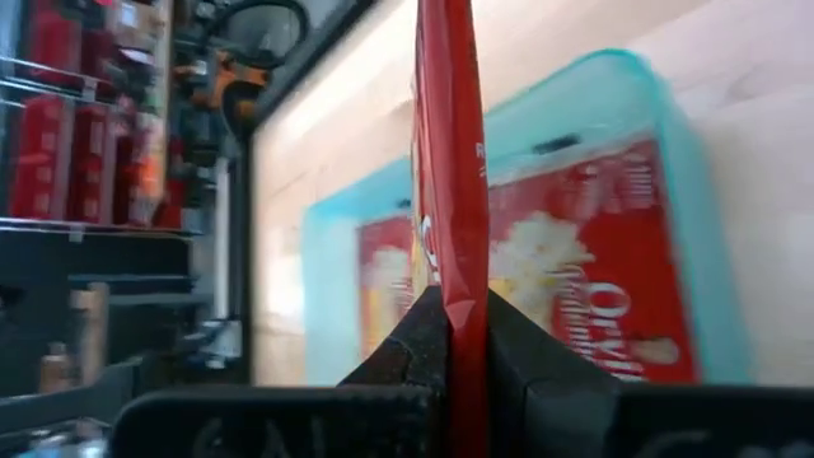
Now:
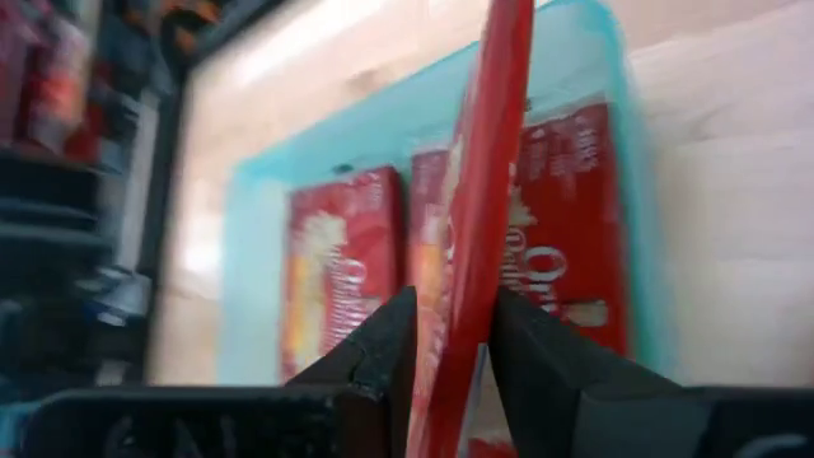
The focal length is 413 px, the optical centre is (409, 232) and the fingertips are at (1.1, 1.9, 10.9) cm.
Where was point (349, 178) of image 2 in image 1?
[409, 208]
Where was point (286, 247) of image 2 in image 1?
[359, 280]
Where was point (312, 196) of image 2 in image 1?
[378, 230]
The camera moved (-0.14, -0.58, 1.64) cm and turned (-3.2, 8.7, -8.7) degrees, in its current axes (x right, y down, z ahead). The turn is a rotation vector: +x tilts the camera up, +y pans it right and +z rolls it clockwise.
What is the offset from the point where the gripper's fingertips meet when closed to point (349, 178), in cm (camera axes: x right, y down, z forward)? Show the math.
In image 1: (409, 208)
Lens distortion: small
Without the rotation = (409, 208) rotated by (3.2, -8.7, 8.7) degrees = (351, 180)
Shift in x = 351 - 349 = 2 px, too small to triangulate
Depth ≈ 25.0 cm
Right of the camera = (x - centre x) · depth / focal length = (349 - 409) · 25.0 / 413 = -3.6 cm
Down from the camera = (y - centre y) · depth / focal length = (178 - 232) · 25.0 / 413 = -3.3 cm
From the fingertips = (right, down, depth) - fingertips = (-3.6, -3.3, 25.0) - (1.1, 1.9, 10.9) = (-4.7, -5.2, 14.1) cm
Between the fingers? no
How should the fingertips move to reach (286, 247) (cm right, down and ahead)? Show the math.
In image 1: (359, 280)
Lens distortion: small
Without the rotation = (359, 280) rotated by (3.2, -8.7, 8.7) degrees = (289, 245)
Shift in x = 289 - 286 = 3 px, too small to triangulate
Depth ≈ 28.6 cm
Right of the camera = (x - centre x) · depth / focal length = (286 - 409) · 28.6 / 413 = -8.5 cm
Down from the camera = (y - centre y) · depth / focal length = (247 - 232) · 28.6 / 413 = 1.0 cm
From the fingertips = (right, down, depth) - fingertips = (-8.5, 1.0, 28.6) - (1.1, 1.9, 10.9) = (-9.6, -0.9, 17.7) cm
Between the fingers? no
